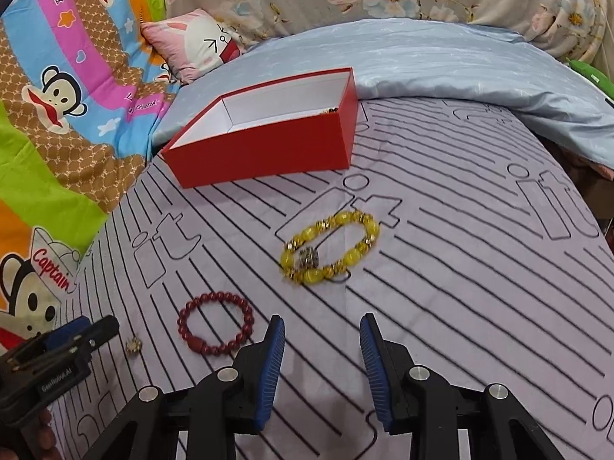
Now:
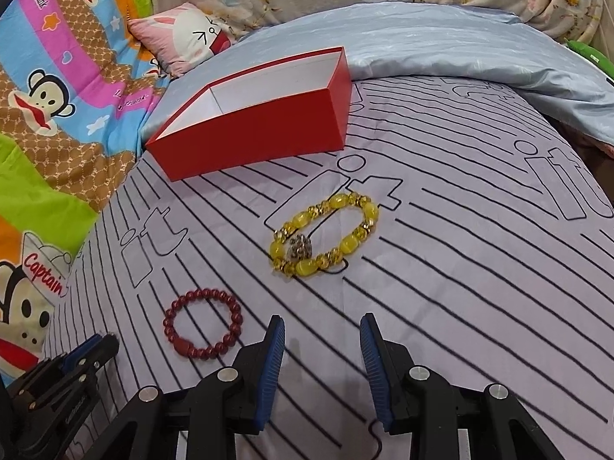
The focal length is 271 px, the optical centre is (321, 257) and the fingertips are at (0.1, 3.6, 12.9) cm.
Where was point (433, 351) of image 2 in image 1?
[425, 354]
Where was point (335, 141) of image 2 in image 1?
[342, 161]
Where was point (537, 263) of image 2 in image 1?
[521, 278]
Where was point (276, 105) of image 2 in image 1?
[287, 124]
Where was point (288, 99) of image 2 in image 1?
[299, 120]
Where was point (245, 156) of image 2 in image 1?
[256, 170]
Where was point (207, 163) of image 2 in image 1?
[219, 174]
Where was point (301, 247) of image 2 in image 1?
[309, 257]
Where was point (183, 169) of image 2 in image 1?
[196, 178]
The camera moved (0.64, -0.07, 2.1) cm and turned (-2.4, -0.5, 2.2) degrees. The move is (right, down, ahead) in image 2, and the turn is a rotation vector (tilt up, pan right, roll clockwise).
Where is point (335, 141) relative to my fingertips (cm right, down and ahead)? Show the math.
In image 1: (342, 161)
Lens distortion: small
Without the rotation = (342, 161) rotated by (2.4, 0.5, -2.2) degrees = (341, 147)
Shift in x = 341 − 335 = 6 px, too small to triangulate
Depth ≈ 23.7 cm
Right of the camera ≈ 1.3 cm
Down from the camera ≈ -10.8 cm
From the fingertips = (right, down, depth) − fingertips = (1.3, -10.8, 23.7) − (0.1, 3.6, 12.9) = (1.2, -14.4, 10.8) cm
Is that point where the fingertips would close? no
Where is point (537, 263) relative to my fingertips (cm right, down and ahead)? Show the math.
In image 1: (521, 278)
Lens distortion: too large to triangulate
Depth ≈ 13.4 cm
Right of the camera ≈ 14.0 cm
Down from the camera ≈ 0.4 cm
From the fingertips = (right, down, depth) − fingertips = (14.0, 0.4, 13.4) − (0.1, 3.6, 12.9) = (13.9, -3.2, 0.5) cm
Is that point where the fingertips would close? no
